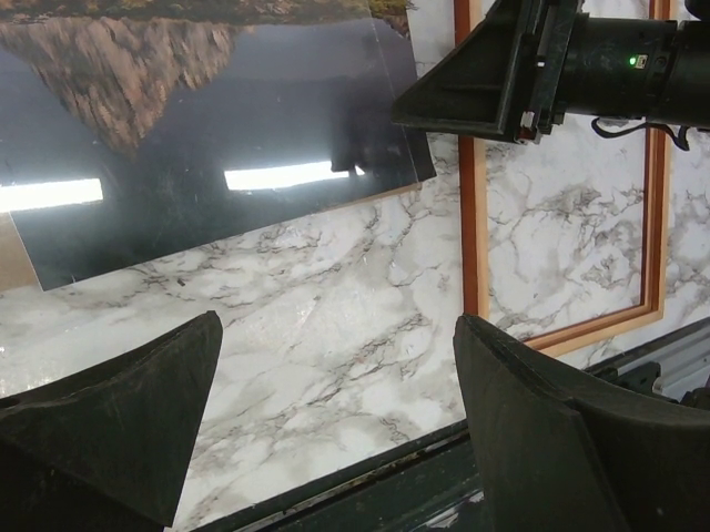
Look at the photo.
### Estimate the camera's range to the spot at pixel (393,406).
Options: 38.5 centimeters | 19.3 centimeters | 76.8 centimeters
38.5 centimeters

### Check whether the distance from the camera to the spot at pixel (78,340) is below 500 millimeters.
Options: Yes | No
Yes

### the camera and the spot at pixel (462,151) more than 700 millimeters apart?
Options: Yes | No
No

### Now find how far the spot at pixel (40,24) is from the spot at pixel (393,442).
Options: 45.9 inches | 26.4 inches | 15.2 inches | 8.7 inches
15.2 inches

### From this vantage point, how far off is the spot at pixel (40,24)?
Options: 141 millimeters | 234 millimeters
234 millimeters

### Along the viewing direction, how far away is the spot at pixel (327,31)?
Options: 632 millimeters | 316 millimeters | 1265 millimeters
316 millimeters

